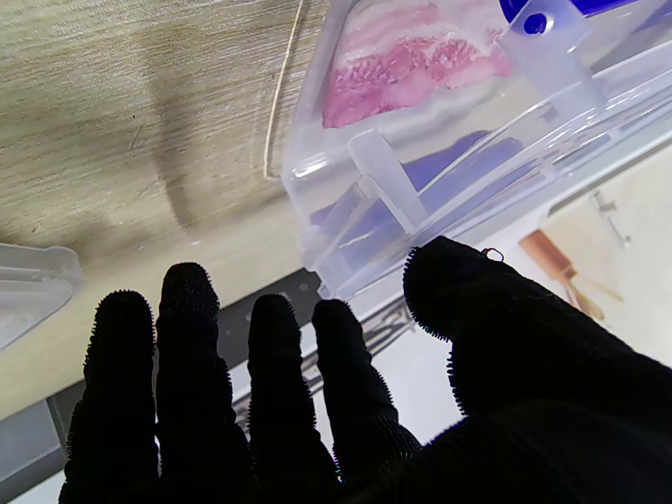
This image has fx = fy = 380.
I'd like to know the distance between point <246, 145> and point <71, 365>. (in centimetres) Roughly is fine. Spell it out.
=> twenty-nine centimetres
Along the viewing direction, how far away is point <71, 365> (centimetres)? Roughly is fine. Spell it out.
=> thirty-one centimetres
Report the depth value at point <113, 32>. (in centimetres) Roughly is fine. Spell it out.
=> eight centimetres
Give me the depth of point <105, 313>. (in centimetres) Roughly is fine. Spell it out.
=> eleven centimetres
